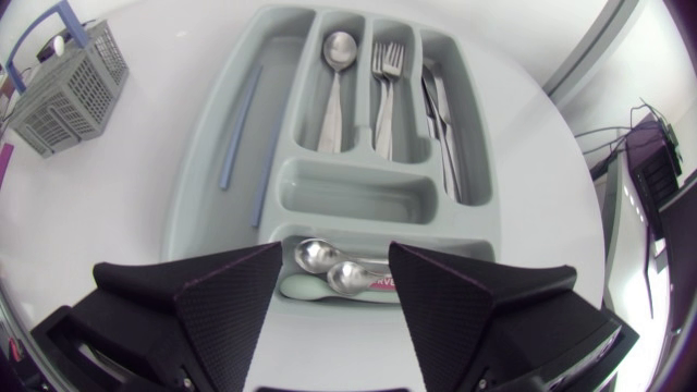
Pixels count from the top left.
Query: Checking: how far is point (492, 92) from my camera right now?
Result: 33.3 cm, roughly.
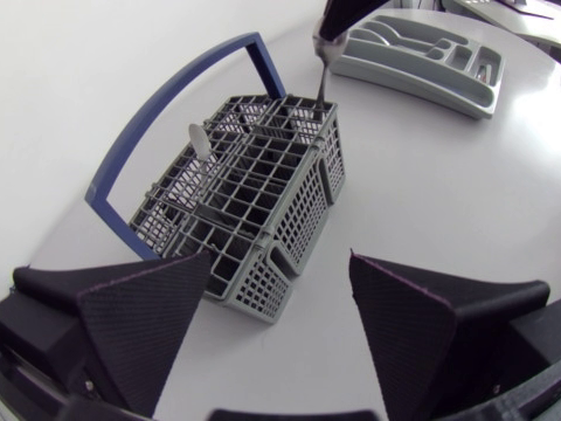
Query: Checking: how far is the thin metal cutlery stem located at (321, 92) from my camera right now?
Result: 24.4 cm, roughly.
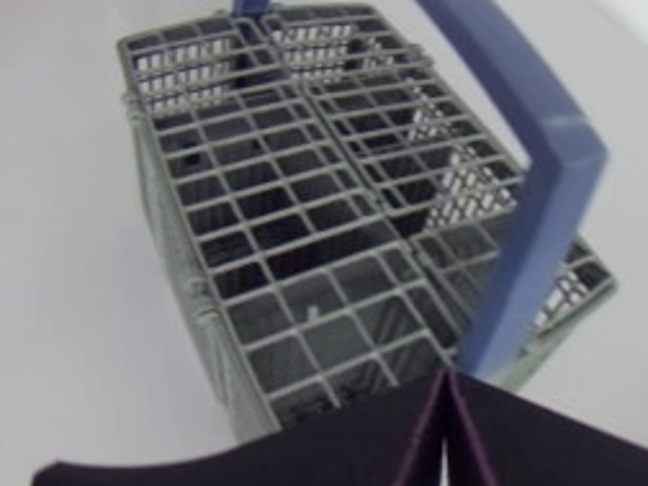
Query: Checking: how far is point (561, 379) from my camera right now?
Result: 31.7 cm, roughly.
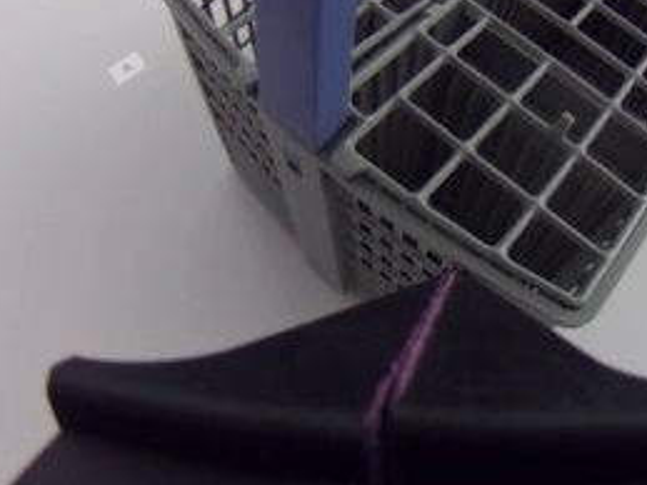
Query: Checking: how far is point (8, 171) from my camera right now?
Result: 26.4 cm, roughly.
